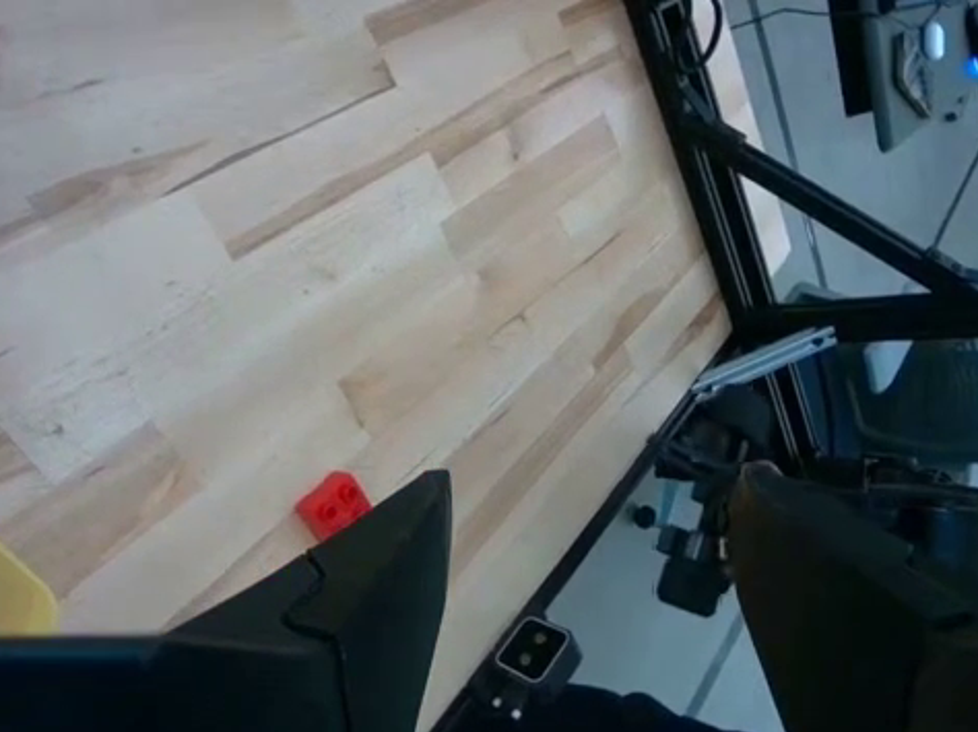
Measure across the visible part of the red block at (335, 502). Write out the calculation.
Real size ≈ 3.5 cm
Edge pixels: (308, 524), (358, 485)
Size in pixels = √((358 − 308)² + (524 − 485)²) = 63 px
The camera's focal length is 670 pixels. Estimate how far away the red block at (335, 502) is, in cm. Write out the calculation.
Depth = focal length × real size ÷ size in pixels = 670 × 3.5 ÷ 63 = 37.2 cm
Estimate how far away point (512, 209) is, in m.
0.496
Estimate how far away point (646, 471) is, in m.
0.618
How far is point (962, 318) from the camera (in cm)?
57.7
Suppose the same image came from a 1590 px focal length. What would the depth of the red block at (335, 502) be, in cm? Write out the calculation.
Depth = focal length × real size ÷ size in pixels = 1590 × 3.5 ÷ 63 = 88.3 cm
